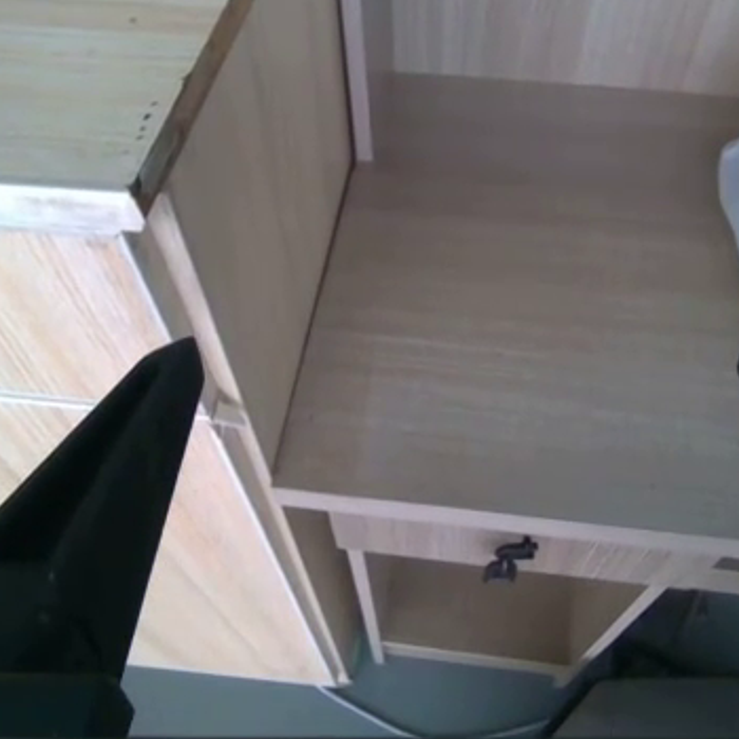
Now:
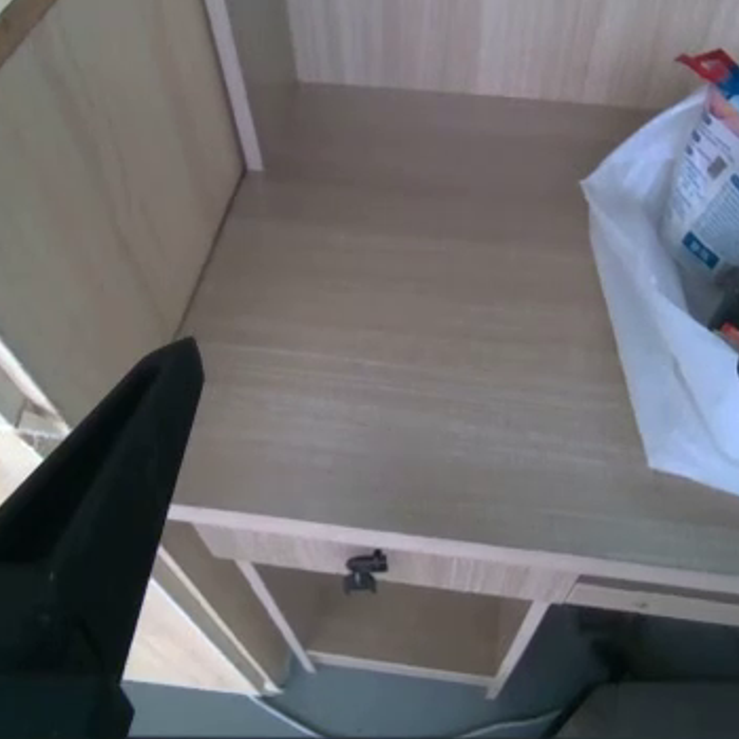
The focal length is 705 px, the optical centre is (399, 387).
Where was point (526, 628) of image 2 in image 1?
[629, 613]
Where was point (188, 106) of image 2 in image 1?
[325, 96]
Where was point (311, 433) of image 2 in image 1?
[459, 423]
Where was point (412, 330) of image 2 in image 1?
[544, 319]
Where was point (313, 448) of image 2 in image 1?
[463, 437]
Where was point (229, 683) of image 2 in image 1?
[308, 674]
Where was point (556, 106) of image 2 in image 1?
[654, 95]
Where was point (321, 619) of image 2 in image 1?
[393, 611]
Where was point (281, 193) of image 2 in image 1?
[393, 183]
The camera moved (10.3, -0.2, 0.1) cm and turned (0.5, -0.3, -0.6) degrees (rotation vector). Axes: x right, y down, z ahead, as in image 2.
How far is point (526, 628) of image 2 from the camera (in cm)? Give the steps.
Match in image 1: (629, 613)
Lens distortion: small
Without the rotation = (629, 613) rotated by (-0.5, 0.3, 0.6) degrees = (631, 623)
Shift in x = 631 - 526 = 105 px
Pixels from centre = 631 - 399 = 232 px
Depth = (focal length · move right - pixels from centre · move ahead) / shift = (705 · 10.3 - 232 · 0.1) / 105 = (7261.5 - 23.2) / 105 = 7238.3 / 105 = 68.9 cm
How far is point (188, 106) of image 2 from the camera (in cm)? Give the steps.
Match in image 1: (325, 96)
Lens distortion: small
Without the rotation = (325, 96) rotated by (-0.5, 0.3, 0.6) degrees = (332, 103)
Shift in x = 332 - 188 = 144 px
Pixels from centre = 332 - 399 = -67 px
Depth = (focal length · move right - pixels from centre · move ahead) / shift = (705 · 10.3 - (-67) · 0.1) / 144 = (7261.5 - (-6.7)) / 144 = 7268.2 / 144 = 50.5 cm
